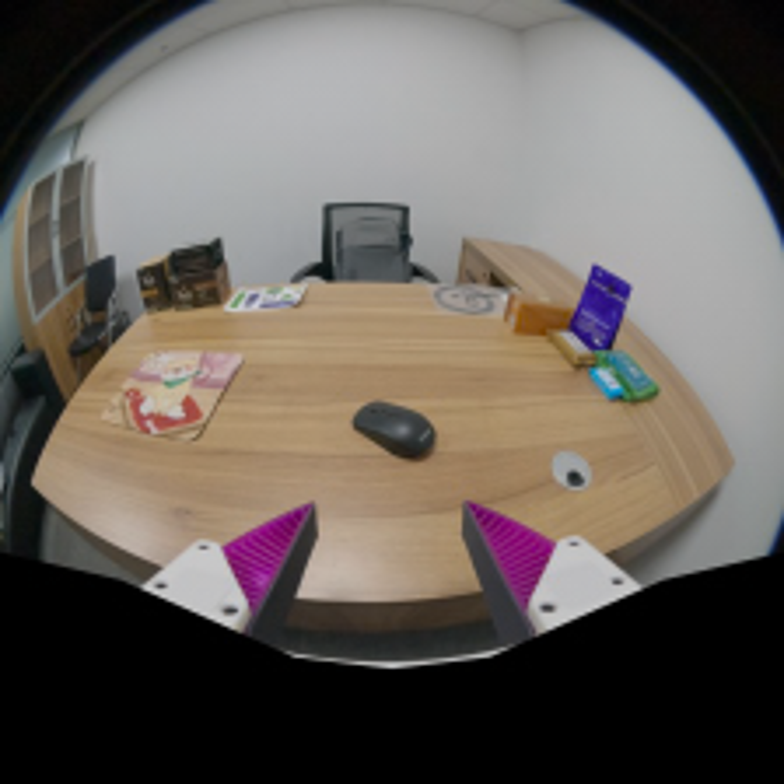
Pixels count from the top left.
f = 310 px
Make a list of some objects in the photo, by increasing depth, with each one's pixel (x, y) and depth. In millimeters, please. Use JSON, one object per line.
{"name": "black computer mouse", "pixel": [400, 432], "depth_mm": 365}
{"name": "cartoon mouse pad", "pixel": [176, 393], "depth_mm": 417}
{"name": "green tissue pack", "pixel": [635, 383], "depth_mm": 485}
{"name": "brown cardboard box", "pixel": [572, 348], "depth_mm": 555}
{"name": "purple snack bag", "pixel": [600, 313], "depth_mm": 569}
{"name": "brown cardboard box", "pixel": [152, 278], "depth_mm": 582}
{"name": "orange box", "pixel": [523, 313], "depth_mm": 606}
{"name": "brown cardboard box", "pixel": [208, 288], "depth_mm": 633}
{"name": "white paper booklet", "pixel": [285, 295], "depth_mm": 708}
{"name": "black chair", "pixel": [372, 243], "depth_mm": 1249}
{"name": "wooden cabinet", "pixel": [474, 267], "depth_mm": 1289}

